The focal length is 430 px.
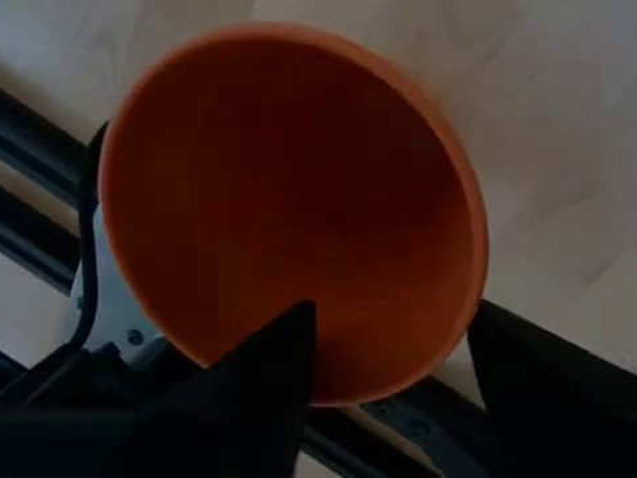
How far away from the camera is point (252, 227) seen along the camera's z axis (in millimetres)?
132

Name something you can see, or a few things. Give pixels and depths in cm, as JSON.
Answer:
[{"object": "orange cup", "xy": [289, 213], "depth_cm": 14.2}]

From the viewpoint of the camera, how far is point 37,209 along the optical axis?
0.236 meters

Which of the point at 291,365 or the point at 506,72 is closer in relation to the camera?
the point at 291,365

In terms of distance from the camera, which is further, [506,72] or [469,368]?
[469,368]

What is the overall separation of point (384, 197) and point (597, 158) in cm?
8.5

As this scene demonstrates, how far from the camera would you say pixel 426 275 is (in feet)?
0.381

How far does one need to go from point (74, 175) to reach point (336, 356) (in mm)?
171

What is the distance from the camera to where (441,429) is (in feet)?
0.660

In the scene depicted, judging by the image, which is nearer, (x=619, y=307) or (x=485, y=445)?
(x=619, y=307)

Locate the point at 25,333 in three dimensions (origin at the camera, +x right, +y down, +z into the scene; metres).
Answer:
(-0.186, 0.061, 0.286)

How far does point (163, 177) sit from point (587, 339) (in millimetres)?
186

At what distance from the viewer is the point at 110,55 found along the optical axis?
19.8 centimetres

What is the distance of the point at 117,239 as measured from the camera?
0.099 meters

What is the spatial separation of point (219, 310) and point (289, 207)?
0.142ft

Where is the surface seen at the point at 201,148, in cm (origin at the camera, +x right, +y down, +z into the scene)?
(-2.9, -2.3, 11.1)

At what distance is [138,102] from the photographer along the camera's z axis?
87mm

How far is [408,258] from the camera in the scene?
0.130 m
